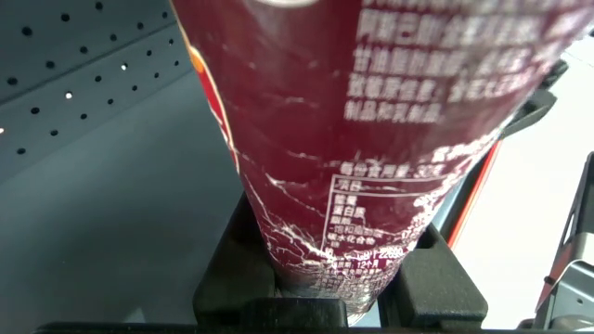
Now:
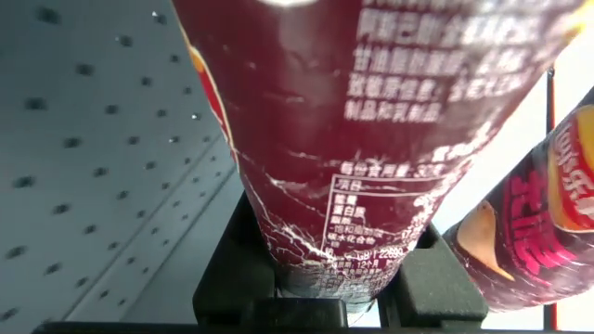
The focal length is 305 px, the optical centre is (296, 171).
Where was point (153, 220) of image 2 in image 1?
[172, 30]
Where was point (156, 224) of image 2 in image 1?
[173, 37]
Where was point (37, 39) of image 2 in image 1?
out of view
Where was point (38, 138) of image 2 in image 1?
out of view
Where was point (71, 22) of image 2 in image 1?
out of view
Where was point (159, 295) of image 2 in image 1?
[162, 100]
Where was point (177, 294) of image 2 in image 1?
[176, 103]
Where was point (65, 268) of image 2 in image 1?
[106, 13]
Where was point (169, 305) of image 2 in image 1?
[168, 108]
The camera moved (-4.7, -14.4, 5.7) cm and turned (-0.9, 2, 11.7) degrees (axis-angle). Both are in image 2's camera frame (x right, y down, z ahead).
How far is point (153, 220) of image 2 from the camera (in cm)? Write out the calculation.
Same point in image 1: (172, 30)
Lens distortion: small
Without the rotation = (172, 30) rotated by (0.9, -2, -11.7) degrees = (131, 52)
Disparity in y = 52 - 220 = -168 px
Pixels from centre = 52 - 171 = -119 px
Depth = (focal length * move down - pixels from centre * move ahead) / disparity = (305 * (-14.4) - (-119) * 5.7) / (-168) = (-4392 - (-678.3)) / (-168) = -3713.7 / (-168) = 22.1 cm
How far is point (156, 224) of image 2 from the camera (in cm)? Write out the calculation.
Same point in image 1: (173, 37)
Lens distortion: small
Without the rotation = (173, 37) rotated by (0.9, -2, -11.7) degrees = (134, 59)
Disparity in y = 59 - 224 = -165 px
Pixels from centre = 59 - 171 = -112 px
Depth = (focal length * move down - pixels from centre * move ahead) / disparity = (305 * (-14.4) - (-112) * 5.7) / (-165) = (-4392 - (-638.4)) / (-165) = -3753.6 / (-165) = 22.7 cm
